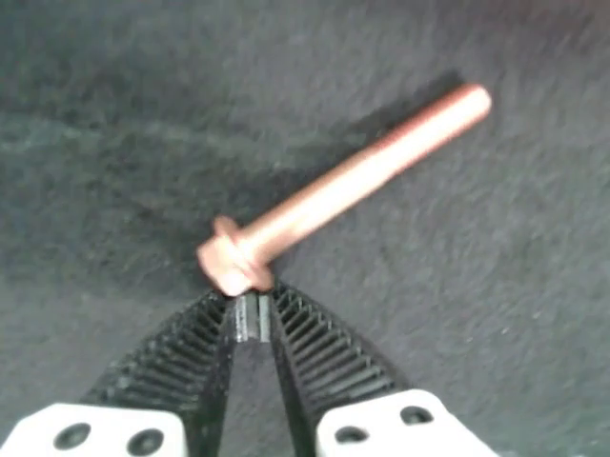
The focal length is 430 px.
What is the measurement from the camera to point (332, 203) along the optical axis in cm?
12.9

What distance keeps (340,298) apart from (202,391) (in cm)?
7.6

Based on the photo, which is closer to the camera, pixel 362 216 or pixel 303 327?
pixel 303 327

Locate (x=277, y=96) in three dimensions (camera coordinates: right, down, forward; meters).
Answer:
(-0.009, -0.041, 0.135)

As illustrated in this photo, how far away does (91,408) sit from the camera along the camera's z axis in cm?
7.5

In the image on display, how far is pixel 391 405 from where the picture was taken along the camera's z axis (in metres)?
0.08

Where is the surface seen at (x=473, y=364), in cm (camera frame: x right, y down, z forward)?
(6.4, 5.3, 16.7)

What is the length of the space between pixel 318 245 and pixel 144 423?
8.6cm

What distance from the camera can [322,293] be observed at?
0.15 m

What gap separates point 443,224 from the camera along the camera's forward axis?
14.9 centimetres

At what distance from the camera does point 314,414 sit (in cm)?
8.1

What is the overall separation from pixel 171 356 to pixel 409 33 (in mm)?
112

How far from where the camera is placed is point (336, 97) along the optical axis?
136mm

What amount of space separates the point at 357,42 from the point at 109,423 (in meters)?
0.12

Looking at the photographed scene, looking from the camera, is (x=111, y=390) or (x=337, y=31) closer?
(x=111, y=390)

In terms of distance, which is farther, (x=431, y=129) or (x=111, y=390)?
(x=431, y=129)

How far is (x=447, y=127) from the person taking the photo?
0.13m

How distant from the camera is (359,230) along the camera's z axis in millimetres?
148

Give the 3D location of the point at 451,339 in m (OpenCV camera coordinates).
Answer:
(0.055, 0.042, 0.163)

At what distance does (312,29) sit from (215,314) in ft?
0.29

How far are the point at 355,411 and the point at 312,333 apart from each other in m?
0.03
